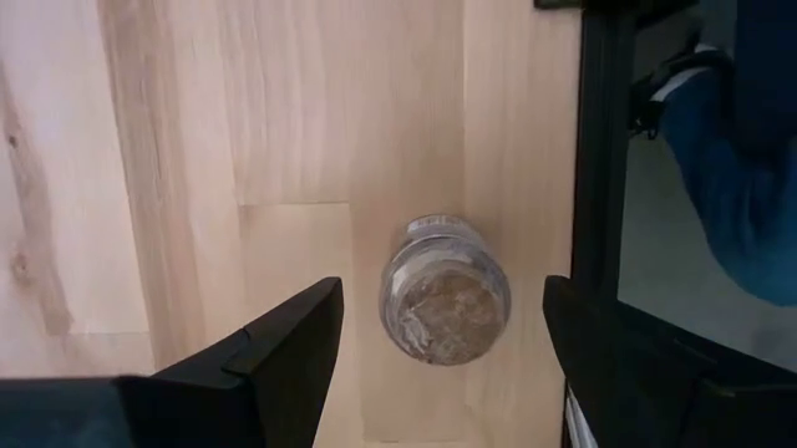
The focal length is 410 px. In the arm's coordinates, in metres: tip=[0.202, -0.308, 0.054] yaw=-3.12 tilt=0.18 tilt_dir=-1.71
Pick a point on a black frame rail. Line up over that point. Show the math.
Black frame rail: pixel (605, 188)
Where the gripper would land: (439, 298)
Error right in the picture ≈ 0.071 m
Error up in the picture ≈ 0.025 m
Picture right, in the arm's axes = (cos(yaw), sin(yaw)) = (cos(-3.12), sin(-3.12)) = (-1.000, -0.022)
Picture up, in the arm's axes = (-sin(yaw), cos(yaw)) = (0.022, -1.000)
Move = error right × picture right + error up × picture up = 0.071 × (-1.000, -0.022) + 0.025 × (0.022, -1.000) = (-0.070, -0.027) m
Target = tip + move = (0.202, -0.308) + (-0.070, -0.027) = (0.132, -0.335) m
Length of the move = √((-0.070)² + (-0.027)²) = 0.075 m
Already lined up (within 0.02 m)? 0.075 ≥ 0.02, so no
